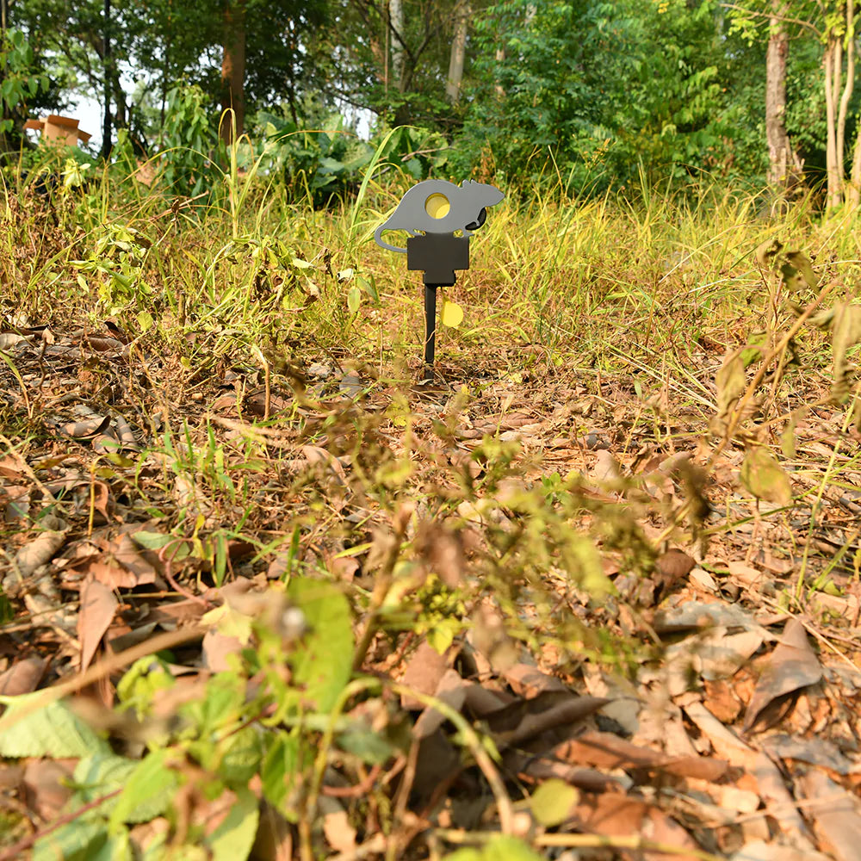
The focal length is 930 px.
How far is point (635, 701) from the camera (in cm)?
76.4
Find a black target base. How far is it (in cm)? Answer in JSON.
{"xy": [436, 273], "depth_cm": 124.6}
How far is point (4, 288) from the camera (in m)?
1.376
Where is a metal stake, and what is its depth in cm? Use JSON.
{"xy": [430, 325], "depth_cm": 127.6}
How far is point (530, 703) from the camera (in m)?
0.748
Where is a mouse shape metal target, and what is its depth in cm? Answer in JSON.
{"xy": [439, 236], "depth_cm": 123.6}
